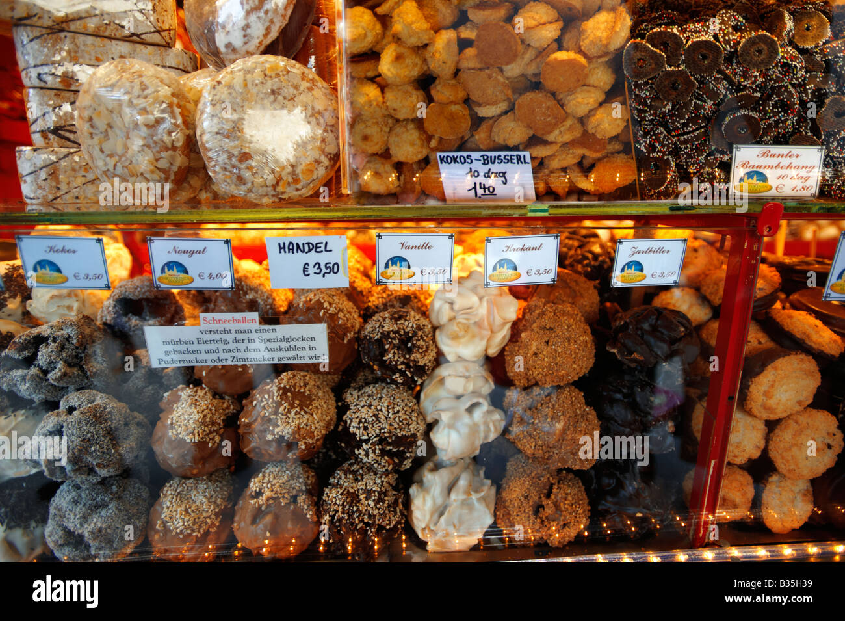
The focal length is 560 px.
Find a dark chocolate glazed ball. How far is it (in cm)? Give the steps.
Position in the image: (363, 510)
Endpoints: (362, 559), (363, 462)
Apparent span = sqrt((363 - 362)**2 + (559 - 462)**2) = 97 px
Actual span ~ 9.1 cm
Distance from the camera = focal length * actual span / apparent span = 560 * 9.1 / 97 = 52.5 cm
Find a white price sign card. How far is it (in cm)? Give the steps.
Position in the image: (236, 343)
Endpoints: (147, 343), (328, 341)
Apparent span = sqrt((328 - 147)**2 + (343 - 341)**2) = 181 px
Actual span ~ 17.1 cm
Distance from the camera = focal length * actual span / apparent span = 560 * 17.1 / 181 = 52.9 cm
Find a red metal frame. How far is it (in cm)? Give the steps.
Position in the image: (727, 367)
Endpoints: (695, 545), (766, 205)
Apparent span = sqrt((766 - 695)**2 + (545 - 205)**2) = 347 px
Actual span ~ 33.4 cm
Distance from the camera = focal length * actual span / apparent span = 560 * 33.4 / 347 = 53.9 cm
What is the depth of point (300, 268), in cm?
50.0
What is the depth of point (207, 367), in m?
0.524
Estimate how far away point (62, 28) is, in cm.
47.8
